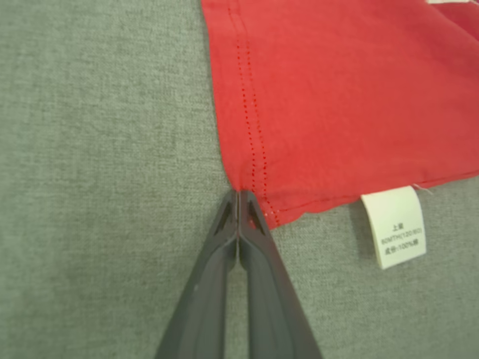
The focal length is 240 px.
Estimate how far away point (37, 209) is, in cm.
7.7
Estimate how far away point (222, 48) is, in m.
0.10
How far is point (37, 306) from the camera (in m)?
0.07
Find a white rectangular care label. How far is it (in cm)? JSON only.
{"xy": [394, 227], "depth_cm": 10.1}
